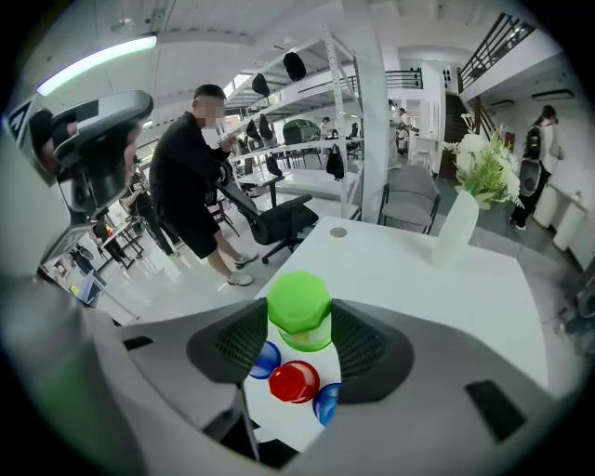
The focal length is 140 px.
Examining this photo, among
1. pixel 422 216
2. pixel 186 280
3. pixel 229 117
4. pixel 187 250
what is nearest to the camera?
pixel 422 216

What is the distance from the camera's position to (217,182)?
2.504 ft

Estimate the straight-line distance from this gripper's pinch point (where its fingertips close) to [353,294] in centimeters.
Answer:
23.4

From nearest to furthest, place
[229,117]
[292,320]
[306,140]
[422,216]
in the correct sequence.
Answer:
[292,320] < [422,216] < [306,140] < [229,117]

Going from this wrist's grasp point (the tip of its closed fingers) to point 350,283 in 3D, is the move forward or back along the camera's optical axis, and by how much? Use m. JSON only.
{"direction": "forward", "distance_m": 0.205}

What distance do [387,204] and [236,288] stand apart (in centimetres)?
170.5

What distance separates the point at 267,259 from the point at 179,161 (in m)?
1.17

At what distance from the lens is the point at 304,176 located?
5.615 ft

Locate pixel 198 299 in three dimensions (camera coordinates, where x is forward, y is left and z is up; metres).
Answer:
(1.198, 1.064, -0.688)

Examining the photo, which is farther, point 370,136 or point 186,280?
point 186,280

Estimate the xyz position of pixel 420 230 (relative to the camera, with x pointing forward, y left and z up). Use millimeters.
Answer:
(1278, -1329, 43)

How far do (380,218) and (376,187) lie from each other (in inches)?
14.18

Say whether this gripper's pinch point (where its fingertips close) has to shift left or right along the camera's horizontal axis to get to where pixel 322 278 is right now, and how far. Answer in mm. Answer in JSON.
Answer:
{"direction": "right", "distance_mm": 60}

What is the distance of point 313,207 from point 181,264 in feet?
7.00

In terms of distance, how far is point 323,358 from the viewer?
0.640 ft

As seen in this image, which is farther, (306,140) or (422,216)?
(306,140)

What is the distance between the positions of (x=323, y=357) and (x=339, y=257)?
24.6cm

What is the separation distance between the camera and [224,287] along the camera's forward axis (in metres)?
1.30

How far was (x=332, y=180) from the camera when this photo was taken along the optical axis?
4.625 ft

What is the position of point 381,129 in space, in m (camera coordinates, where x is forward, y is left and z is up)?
(1.013, -0.747, 0.963)

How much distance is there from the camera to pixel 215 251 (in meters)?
1.00

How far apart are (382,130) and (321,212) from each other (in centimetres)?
119.6

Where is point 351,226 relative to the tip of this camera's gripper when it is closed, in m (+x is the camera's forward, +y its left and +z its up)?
(0.382, -0.191, 0.080)

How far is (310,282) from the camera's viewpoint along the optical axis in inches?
4.00

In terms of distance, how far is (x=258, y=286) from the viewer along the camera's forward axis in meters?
1.27

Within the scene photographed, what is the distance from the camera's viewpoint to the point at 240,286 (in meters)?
1.28

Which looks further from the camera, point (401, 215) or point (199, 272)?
point (199, 272)
